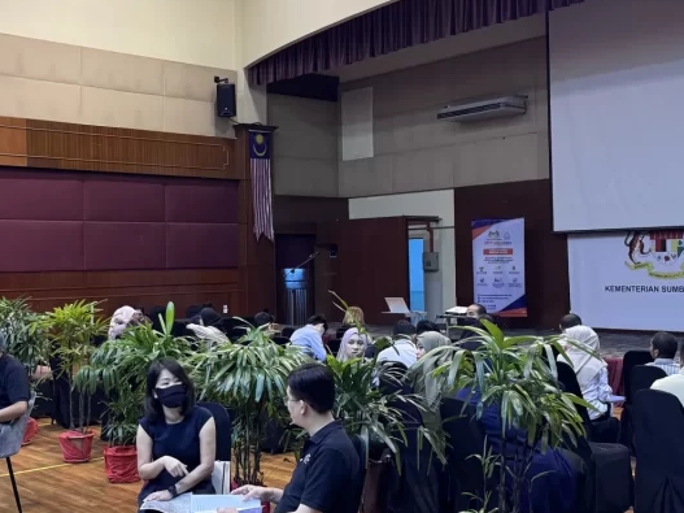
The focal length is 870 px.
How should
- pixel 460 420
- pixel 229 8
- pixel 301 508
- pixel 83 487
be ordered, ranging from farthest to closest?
pixel 229 8, pixel 83 487, pixel 460 420, pixel 301 508

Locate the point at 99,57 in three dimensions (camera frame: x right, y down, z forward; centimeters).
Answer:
(-364, -298, 1257)

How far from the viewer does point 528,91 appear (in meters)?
13.1

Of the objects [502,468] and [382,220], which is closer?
[502,468]

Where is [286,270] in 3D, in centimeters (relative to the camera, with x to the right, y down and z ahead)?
(-100, 25, 1530)

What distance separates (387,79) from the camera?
49.8 ft

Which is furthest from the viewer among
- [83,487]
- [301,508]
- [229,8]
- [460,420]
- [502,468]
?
[229,8]

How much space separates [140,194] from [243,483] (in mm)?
9089

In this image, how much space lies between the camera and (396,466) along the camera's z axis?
16.0ft

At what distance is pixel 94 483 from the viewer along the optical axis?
18.4 ft

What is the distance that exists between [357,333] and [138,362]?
69.7 inches

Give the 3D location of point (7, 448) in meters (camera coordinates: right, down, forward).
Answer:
(-1.82, 1.05, 4.55)

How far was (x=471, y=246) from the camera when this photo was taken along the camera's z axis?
13.7m

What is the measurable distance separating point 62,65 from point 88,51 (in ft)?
1.62

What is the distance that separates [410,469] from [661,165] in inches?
284

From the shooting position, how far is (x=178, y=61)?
1356cm

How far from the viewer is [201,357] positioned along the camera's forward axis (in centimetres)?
423

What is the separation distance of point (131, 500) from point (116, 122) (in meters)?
8.63

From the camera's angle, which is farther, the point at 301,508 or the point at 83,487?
the point at 83,487

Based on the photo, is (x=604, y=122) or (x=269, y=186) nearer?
(x=604, y=122)

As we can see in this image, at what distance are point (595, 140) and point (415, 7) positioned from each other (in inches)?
113

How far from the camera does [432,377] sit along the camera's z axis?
362cm

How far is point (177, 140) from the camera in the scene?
1341 cm
